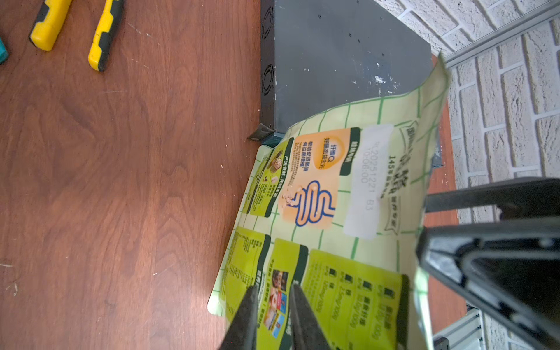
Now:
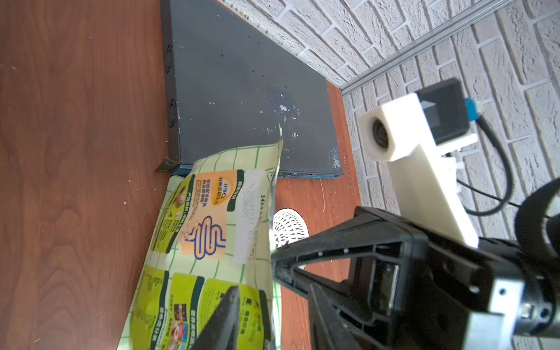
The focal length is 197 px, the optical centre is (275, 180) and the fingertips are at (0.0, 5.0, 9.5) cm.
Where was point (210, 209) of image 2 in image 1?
[315, 174]
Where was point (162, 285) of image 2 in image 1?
[262, 248]
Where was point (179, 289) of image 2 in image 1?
[282, 256]
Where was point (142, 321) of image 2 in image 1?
[238, 280]
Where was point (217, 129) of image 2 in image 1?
[310, 98]
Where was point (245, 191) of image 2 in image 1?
[365, 152]
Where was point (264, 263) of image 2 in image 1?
[410, 236]
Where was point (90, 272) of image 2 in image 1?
[193, 225]
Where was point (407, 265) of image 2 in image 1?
out of view
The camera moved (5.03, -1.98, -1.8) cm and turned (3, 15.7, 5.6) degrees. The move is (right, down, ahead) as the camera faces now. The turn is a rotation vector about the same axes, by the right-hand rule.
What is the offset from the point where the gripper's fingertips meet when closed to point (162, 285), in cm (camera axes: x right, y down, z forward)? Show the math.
Same point in image 1: (262, 248)
Lens distortion: small
Corrected for the turn = (262, 248) rotated by (-3, -15.7, -5.6) degrees = (213, 268)
Parallax in x = 213 − 162 = 51 px
Pixels from centre = 213 − 275 = -62 px
Depth = (focal length × move right − pixels from centre × move ahead) ÷ parallax = (197 × 5.03 − (-62) × (-1.8)) ÷ 51 = (990.91 − 111.6) ÷ 51 = 879.31 ÷ 51 = 17.2 cm
Right of the camera ≈ -9.9 cm
Down from the camera ≈ 8.6 cm
Offset = (right, down, depth) − fingertips = (-9.9, 8.6, 17.2) − (0.0, 5.0, 9.5) = (-9.9, 3.6, 7.7) cm
Between the fingers? no
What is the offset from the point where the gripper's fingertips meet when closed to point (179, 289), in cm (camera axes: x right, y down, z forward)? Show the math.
Same point in image 1: (282, 256)
Lens distortion: small
Corrected for the turn = (282, 256) rotated by (-3, -15.7, -5.6) degrees = (235, 272)
Parallax in x = 235 − 179 = 56 px
Pixels from centre = 235 − 275 = -40 px
Depth = (focal length × move right − pixels from centre × move ahead) ÷ parallax = (197 × 5.03 − (-40) × (-1.8)) ÷ 56 = (990.91 − 72) ÷ 56 = 918.91 ÷ 56 = 16.4 cm
Right of the camera ≈ -8.0 cm
Down from the camera ≈ 8.5 cm
Offset = (right, down, depth) − fingertips = (-8.0, 8.5, 16.4) − (0.0, 5.0, 9.5) = (-8.0, 3.5, 6.9) cm
Between the fingers? no
